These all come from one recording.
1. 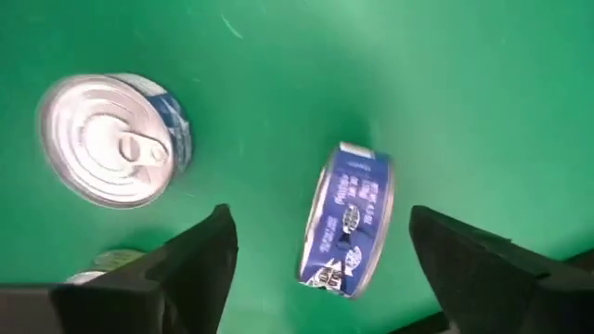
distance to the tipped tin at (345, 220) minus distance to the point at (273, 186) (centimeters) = -10
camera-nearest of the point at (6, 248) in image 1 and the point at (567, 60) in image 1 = point at (567, 60) in image 1
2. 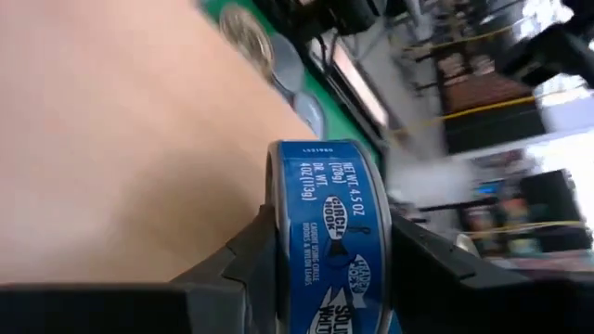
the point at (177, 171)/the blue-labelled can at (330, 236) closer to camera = blue-labelled can at (330, 236)
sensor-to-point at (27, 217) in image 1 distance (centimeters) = 25
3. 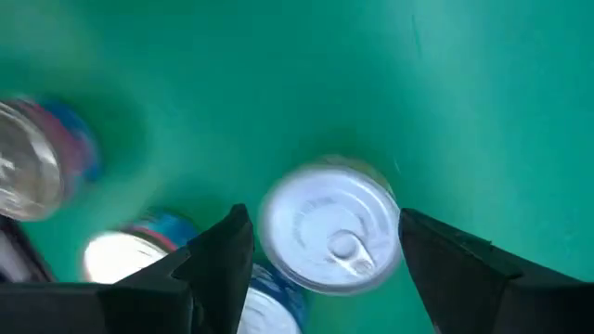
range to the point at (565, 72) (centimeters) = 16
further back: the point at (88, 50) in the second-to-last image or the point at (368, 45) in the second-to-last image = point at (368, 45) in the second-to-last image
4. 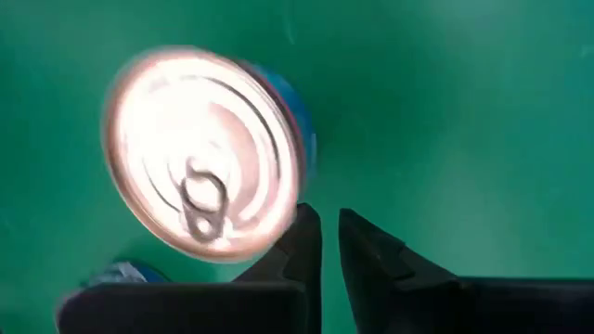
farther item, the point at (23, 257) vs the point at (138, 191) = point at (23, 257)
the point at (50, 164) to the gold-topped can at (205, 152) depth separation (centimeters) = 9
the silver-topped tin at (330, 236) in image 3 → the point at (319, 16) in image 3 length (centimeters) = 13
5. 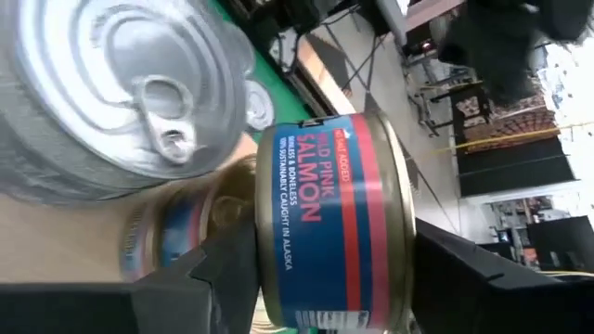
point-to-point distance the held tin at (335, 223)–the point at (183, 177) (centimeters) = 6
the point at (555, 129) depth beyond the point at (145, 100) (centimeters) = 417
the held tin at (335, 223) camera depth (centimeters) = 8
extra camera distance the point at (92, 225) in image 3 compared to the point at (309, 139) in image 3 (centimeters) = 7
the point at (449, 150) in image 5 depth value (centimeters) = 524
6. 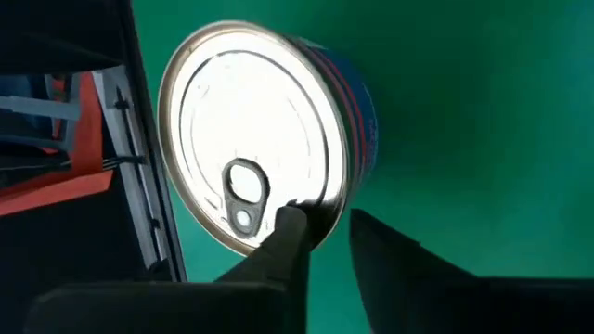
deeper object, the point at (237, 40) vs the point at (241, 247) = point at (241, 247)
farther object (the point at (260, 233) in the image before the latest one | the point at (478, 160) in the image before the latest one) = point at (478, 160) in the image before the latest one
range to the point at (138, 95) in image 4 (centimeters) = 12
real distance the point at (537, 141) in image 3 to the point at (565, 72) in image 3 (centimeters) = 4
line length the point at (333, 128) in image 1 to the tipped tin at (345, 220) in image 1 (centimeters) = 10
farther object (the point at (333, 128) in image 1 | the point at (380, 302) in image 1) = point at (380, 302) in image 1
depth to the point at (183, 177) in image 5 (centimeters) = 11
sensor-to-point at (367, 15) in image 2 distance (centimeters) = 45
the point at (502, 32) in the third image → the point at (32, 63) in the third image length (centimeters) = 32
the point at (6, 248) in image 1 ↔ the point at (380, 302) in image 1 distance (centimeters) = 33
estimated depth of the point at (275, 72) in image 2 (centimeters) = 41
